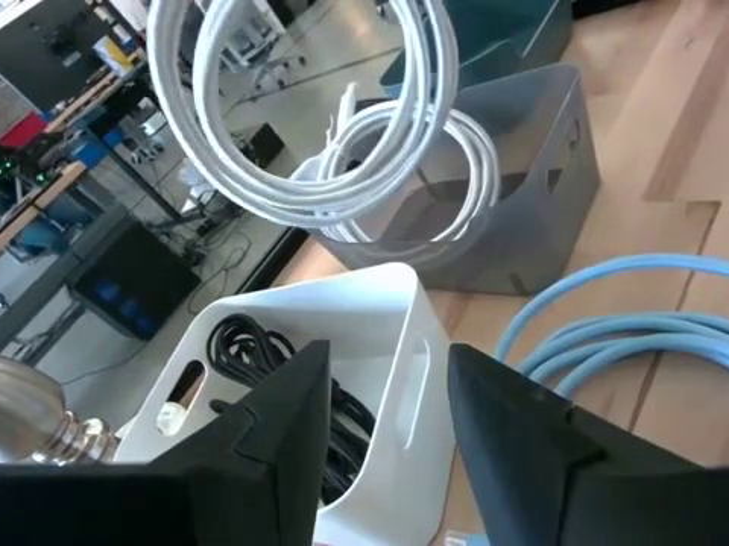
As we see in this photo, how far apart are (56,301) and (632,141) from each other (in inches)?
128.01

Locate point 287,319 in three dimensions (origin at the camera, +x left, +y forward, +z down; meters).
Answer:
(0.055, 0.347, 0.033)

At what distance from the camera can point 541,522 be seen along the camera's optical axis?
66mm

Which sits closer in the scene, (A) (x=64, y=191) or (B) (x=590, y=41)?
(B) (x=590, y=41)

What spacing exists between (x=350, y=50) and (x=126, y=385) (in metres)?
3.104

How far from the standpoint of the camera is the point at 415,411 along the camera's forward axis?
0.820 ft

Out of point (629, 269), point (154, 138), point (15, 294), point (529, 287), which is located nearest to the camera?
point (629, 269)

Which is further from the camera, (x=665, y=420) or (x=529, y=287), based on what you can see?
(x=529, y=287)

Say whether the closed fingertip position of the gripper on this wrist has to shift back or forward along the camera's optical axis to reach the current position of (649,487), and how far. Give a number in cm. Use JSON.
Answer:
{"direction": "back", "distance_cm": 6.3}

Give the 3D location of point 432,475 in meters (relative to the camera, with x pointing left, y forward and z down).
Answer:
(-0.034, 0.247, 0.102)

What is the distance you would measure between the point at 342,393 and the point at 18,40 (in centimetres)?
329.7

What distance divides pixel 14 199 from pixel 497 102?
128.13 inches

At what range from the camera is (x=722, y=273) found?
0.241m

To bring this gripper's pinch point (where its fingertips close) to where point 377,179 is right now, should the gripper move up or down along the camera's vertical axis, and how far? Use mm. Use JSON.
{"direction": "up", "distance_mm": 70}

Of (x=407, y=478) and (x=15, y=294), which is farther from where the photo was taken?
(x=15, y=294)

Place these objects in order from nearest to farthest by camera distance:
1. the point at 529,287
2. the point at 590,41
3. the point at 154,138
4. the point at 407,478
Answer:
the point at 407,478, the point at 529,287, the point at 590,41, the point at 154,138

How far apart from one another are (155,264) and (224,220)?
68.6cm

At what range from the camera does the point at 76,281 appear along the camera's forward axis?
2.394 m

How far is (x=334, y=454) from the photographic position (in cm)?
26.8

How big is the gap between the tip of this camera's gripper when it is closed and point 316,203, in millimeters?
167

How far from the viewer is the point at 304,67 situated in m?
4.506

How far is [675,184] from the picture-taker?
0.314 m

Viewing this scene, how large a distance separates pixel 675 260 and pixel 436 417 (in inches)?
5.70

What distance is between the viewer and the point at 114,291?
2505 millimetres

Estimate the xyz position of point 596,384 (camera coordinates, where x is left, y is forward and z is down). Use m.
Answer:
(-0.119, 0.256, 0.057)

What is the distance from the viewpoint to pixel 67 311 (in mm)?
2790

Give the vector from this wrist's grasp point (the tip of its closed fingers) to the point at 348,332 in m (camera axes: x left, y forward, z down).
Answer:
(0.017, 0.228, 0.021)
